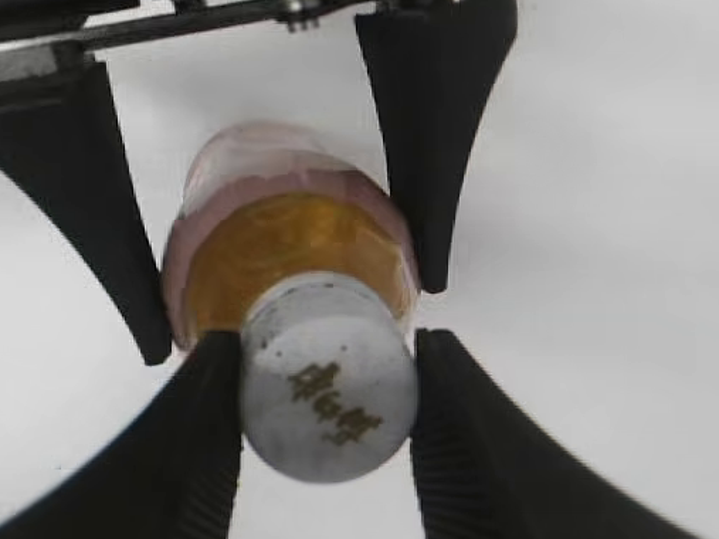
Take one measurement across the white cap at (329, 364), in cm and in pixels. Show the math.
True size ≈ 3.5 cm
Edge pixels: (329, 273), (329, 481)
Size in pixels = 481 - 273 = 208 px
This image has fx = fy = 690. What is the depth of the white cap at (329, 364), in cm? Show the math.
Depth = focal length * true size / size in pixels = 690 * 3.5 / 208 = 11.6 cm
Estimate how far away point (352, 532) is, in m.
0.368
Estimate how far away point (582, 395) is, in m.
0.383
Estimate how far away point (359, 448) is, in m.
0.113
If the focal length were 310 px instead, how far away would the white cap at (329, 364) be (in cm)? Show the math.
Depth = focal length * true size / size in pixels = 310 * 3.5 / 208 = 5.2 cm
